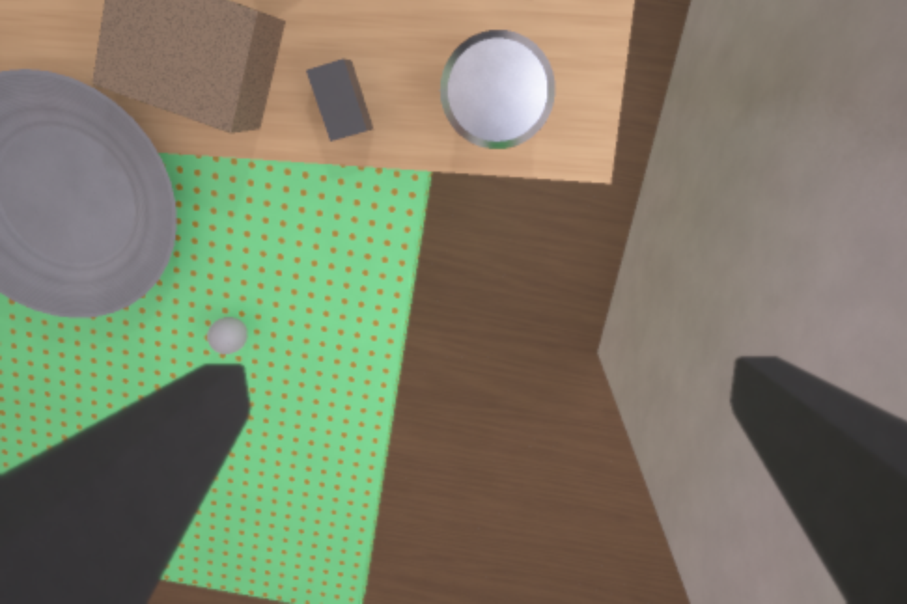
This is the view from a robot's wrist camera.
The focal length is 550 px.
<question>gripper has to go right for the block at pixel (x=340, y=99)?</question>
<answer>No.</answer>
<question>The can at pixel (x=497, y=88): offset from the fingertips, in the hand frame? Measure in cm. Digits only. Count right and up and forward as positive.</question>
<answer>[0.5, 4.7, 17.5]</answer>
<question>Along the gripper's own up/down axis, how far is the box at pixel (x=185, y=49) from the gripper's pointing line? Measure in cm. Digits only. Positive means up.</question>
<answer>7.0</answer>
